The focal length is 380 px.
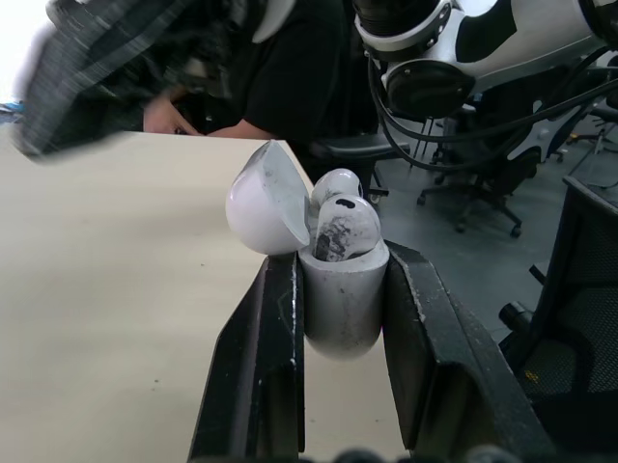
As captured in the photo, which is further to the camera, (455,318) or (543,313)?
(543,313)

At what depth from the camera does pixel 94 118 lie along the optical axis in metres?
0.080

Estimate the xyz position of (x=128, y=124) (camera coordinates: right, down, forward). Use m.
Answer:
(-0.043, -0.025, 0.088)

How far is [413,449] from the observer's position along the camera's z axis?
0.069m

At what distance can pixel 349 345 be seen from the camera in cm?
8.3

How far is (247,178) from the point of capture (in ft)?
0.256

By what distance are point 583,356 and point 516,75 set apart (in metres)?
0.410

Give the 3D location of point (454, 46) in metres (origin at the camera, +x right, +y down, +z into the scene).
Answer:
(0.102, -0.133, 0.269)

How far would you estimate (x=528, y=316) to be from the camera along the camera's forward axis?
0.616 m

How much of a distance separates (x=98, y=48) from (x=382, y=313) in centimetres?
8.3

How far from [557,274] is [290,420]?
55.3 cm

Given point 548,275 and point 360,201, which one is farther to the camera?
point 548,275

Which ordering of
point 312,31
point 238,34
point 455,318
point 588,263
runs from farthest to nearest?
point 312,31
point 588,263
point 238,34
point 455,318

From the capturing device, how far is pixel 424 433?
6.6 centimetres

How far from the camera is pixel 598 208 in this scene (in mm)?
426

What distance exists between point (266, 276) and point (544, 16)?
0.848ft

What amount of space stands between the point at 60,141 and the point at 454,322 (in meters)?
0.083

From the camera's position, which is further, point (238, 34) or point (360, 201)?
point (238, 34)

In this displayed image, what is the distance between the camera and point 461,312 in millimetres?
66

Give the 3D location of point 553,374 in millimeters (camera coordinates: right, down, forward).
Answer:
(340, 200, 530)

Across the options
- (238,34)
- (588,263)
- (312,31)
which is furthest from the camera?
(312,31)

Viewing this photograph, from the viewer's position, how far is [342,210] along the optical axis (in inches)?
3.15

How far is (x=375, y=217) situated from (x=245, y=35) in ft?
0.328
